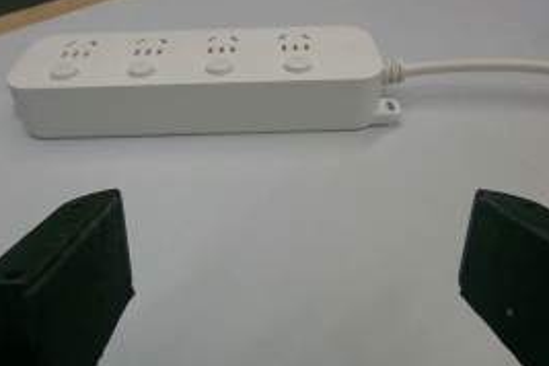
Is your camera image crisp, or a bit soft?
It's a bit soft and grainy, with fine details slightly blurred.
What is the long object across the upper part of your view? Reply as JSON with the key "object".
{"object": "power strip"}
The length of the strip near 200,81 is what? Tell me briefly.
Probably 19.6 cm.
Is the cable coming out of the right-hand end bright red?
No, the cable is white.
